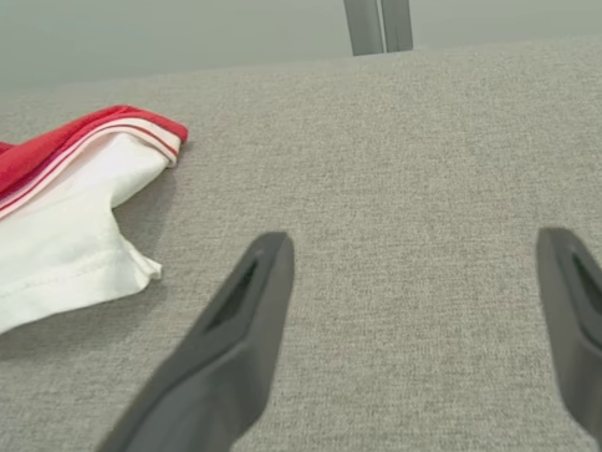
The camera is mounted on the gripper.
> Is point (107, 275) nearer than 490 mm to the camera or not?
Yes
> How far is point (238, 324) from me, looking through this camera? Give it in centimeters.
8.9
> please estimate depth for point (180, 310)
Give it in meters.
0.240
